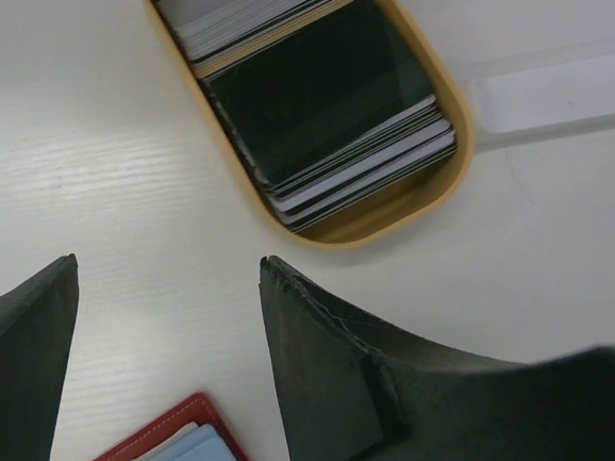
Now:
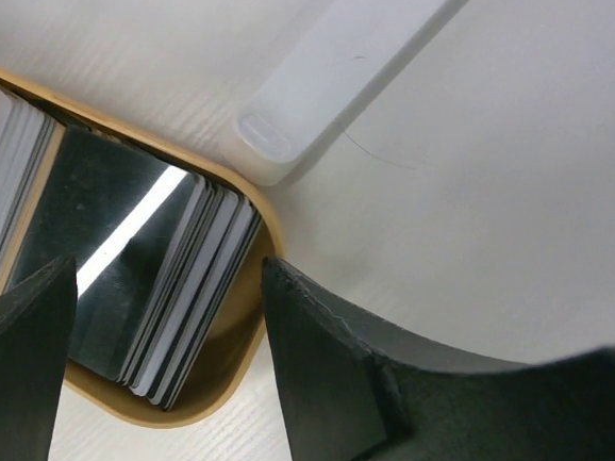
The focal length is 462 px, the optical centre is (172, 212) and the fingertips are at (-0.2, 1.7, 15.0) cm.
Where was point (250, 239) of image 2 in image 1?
[439, 157]
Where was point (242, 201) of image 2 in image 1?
[450, 130]
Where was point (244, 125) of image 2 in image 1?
[476, 89]
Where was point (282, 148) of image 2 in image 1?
[489, 122]
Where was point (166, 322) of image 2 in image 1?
[339, 171]
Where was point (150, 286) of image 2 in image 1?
[346, 142]
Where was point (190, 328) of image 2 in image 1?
[354, 186]
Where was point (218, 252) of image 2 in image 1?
[411, 151]
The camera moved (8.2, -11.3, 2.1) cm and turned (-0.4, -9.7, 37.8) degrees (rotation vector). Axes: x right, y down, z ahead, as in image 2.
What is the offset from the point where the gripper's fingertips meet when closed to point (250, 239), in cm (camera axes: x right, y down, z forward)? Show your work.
In image 1: (439, 157)
Lens distortion: small
Corrected for the turn = (439, 157) rotated by (0.4, 9.7, -37.8) degrees = (444, -48)
Disparity in y = -48 - 239 = -287 px
Pixels from centre = -48 - 212 = -260 px
Depth = (focal length * move down - pixels from centre * move ahead) / disparity = (462 * (-11.3) - (-260) * 2.1) / (-287) = (-5220.6 - (-546)) / (-287) = -4674.6 / (-287) = 16.3 cm
Right of the camera = (x - centre x) * depth / focal length = (250 - 172) * 16.3 / 462 = 2.8 cm
Down from the camera = (y - centre y) * depth / focal length = (239 - 212) * 16.3 / 462 = 1.0 cm
From the fingertips = (right, down, depth) - fingertips = (2.8, 1.0, 16.3) - (-0.2, 1.7, 15.0) = (3.0, -0.7, 1.3) cm
Between the fingers? maybe
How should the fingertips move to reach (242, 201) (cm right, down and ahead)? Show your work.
In image 1: (450, 130)
Lens distortion: small
Corrected for the turn = (450, 130) rotated by (0.4, 9.7, -37.8) degrees = (436, -79)
Disparity in y = -79 - 201 = -280 px
Pixels from centre = -79 - 212 = -291 px
Depth = (focal length * move down - pixels from centre * move ahead) / disparity = (462 * (-11.3) - (-291) * 2.1) / (-280) = (-5220.6 - (-611.1)) / (-280) = -4609.5 / (-280) = 16.5 cm
Right of the camera = (x - centre x) * depth / focal length = (242 - 172) * 16.5 / 462 = 2.5 cm
Down from the camera = (y - centre y) * depth / focal length = (201 - 212) * 16.5 / 462 = -0.4 cm
From the fingertips = (right, down, depth) - fingertips = (2.5, -0.4, 16.5) - (-0.2, 1.7, 15.0) = (2.7, -2.1, 1.5) cm
Between the fingers? no
